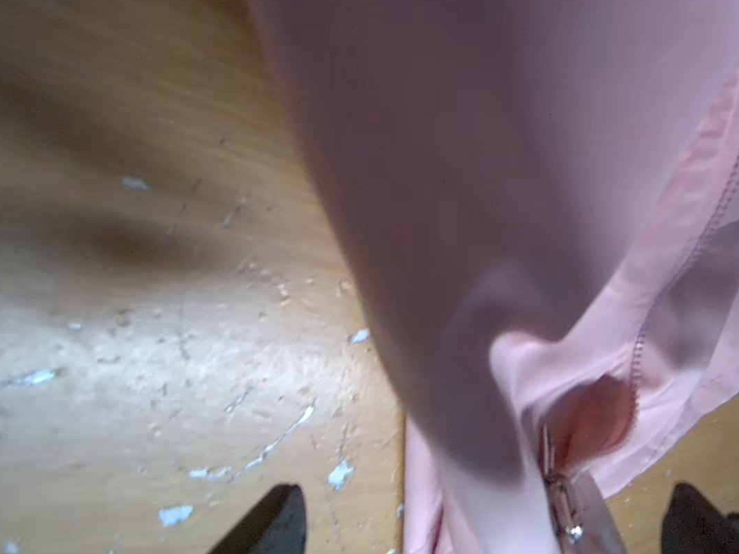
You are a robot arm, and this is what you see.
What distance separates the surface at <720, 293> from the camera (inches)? 7.2 in
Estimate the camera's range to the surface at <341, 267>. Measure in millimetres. 146 mm
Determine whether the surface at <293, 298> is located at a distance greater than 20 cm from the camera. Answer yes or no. No
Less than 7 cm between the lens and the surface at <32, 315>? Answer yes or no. No
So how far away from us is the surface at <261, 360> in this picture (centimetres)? 14.8 cm
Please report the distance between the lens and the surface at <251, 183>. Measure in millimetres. 126 mm
